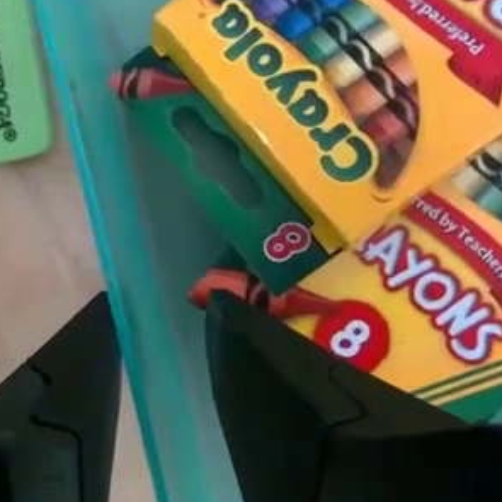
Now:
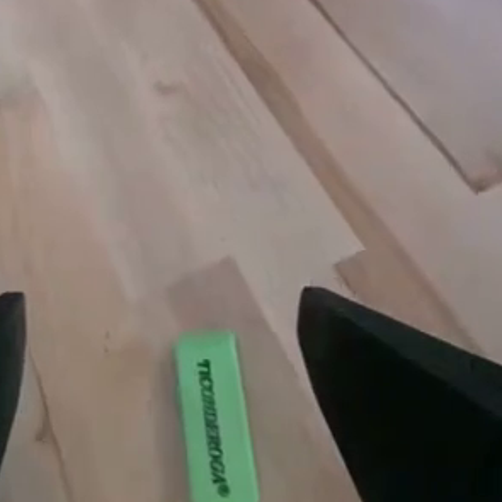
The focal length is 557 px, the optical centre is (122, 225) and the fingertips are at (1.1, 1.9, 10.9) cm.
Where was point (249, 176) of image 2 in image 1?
out of view
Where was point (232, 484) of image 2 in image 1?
[19, 127]
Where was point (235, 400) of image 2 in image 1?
[21, 37]
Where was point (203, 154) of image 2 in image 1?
out of view
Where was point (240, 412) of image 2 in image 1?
[28, 50]
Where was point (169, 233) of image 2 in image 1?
out of view
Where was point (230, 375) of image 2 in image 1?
[15, 8]
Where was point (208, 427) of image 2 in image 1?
out of view
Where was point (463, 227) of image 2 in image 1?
out of view
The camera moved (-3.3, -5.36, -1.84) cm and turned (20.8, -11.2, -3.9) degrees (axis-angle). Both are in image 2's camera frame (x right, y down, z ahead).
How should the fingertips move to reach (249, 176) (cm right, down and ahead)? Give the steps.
Same point in image 1: out of view, so can't triangulate
Depth by eye: about 22.7 cm
Right of the camera = (x - centre x) * depth / focal length = (249 - 122) * 22.7 / 557 = 5.2 cm
Down from the camera = (y - centre y) * depth / focal length = (176 - 225) * 22.7 / 557 = -2.0 cm
From the fingertips = (right, down, depth) - fingertips = (5.2, -2.0, 22.7) - (1.1, 1.9, 10.9) = (4.1, -3.9, 11.8) cm
Would closing now pinch that exact spot? no
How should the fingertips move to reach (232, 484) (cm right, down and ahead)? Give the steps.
Same point in image 1: (19, 127)
Lens distortion: small
Corrected for the turn = (19, 127) rotated by (-20.8, 11.2, 3.9) degrees = (130, 329)
Disparity in y = 329 - 484 = -155 px
Pixels from centre = 329 - 225 = 104 px
Depth = (focal length * move down - pixels from centre * move ahead) / disparity = (557 * (-5.36) - 104 * (-1.84)) / (-155) = (-2985.52 - (-191.36)) / (-155) = -2794.16 / (-155) = 18.0 cm
Right of the camera = (x - centre x) * depth / focal length = (232 - 122) * 18.0 / 557 = 3.6 cm
Down from the camera = (y - centre y) * depth / focal length = (484 - 225) * 18.0 / 557 = 8.4 cm
From the fingertips = (right, down, depth) - fingertips = (3.6, 8.4, 18.0) - (1.1, 1.9, 10.9) = (2.5, 6.5, 7.1) cm
Would closing now pinch that exact spot? no
